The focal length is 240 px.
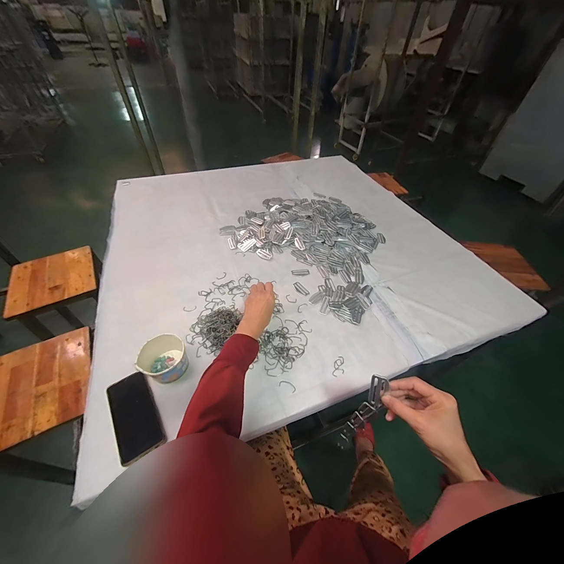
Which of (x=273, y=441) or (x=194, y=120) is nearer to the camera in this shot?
(x=273, y=441)

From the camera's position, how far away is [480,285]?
76.5 centimetres

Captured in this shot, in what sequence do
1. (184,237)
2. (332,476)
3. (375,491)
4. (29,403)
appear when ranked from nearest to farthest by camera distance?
(375,491)
(29,403)
(184,237)
(332,476)

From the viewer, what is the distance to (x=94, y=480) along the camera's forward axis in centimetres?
42.1

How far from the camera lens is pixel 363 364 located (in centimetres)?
59.0

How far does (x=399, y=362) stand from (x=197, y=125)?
2656 mm

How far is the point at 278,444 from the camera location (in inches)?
23.47

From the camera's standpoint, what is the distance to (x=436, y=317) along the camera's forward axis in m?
0.69

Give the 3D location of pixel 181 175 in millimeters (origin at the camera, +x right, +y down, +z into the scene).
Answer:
(-500, -528, 1214)

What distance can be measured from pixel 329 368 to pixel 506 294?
621 millimetres

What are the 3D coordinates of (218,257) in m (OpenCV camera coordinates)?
(-0.216, -0.084, 0.835)

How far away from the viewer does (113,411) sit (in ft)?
1.62

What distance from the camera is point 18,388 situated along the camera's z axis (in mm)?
666

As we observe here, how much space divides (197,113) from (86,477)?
2.69 m

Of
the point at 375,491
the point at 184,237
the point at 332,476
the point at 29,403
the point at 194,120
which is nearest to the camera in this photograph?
the point at 375,491

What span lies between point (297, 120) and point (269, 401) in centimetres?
233.6

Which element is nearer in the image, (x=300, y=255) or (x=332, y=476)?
(x=300, y=255)

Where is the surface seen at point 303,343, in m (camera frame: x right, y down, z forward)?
(0.055, 0.158, 0.624)

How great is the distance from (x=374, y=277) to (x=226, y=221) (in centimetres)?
59.6

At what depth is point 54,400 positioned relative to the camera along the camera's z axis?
65.7 centimetres

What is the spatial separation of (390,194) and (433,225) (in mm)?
262

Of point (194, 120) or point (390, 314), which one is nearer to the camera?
point (390, 314)

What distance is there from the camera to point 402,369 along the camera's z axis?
587mm
